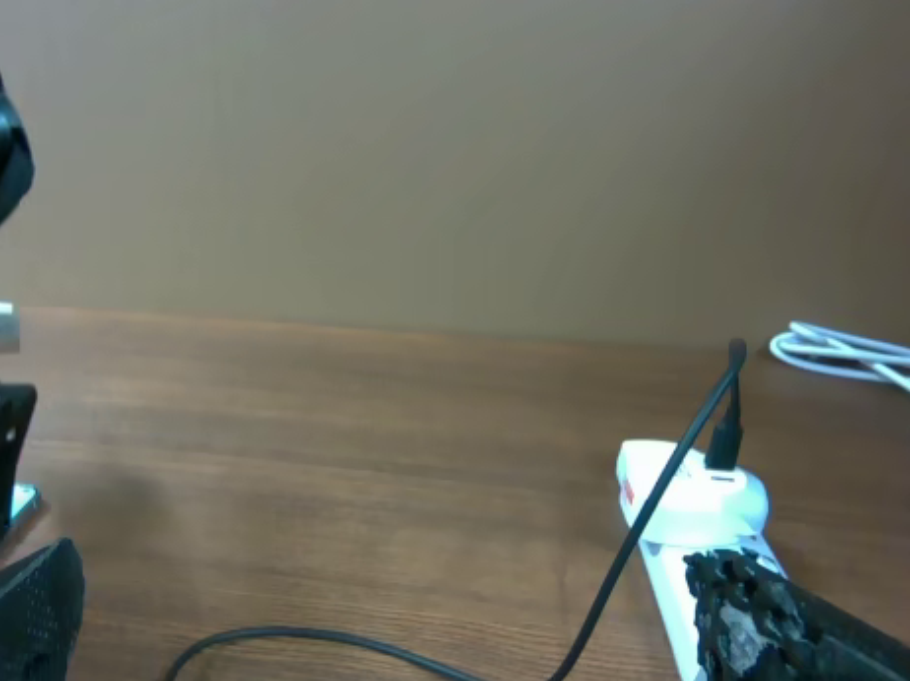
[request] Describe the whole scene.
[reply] A brown wood-grain surface stands against a plain beige-grey wall. On the right, a black cable is plugged into a white adapter on a white power strip, with a coiled white cable behind it. Dark objects, some only partly in view, show along the left edge and in the lower right corner.
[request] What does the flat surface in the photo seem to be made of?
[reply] It seems to be made of brown wood, or something with a wood-grain finish.
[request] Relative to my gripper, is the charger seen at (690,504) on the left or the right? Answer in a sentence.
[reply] To line up with the charger seen at (690,504), the gripper must shift right.
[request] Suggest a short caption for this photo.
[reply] Power strip and cables on a wooden surface
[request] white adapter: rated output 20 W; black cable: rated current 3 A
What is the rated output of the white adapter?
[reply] The white adapter's rated output is 20 W.
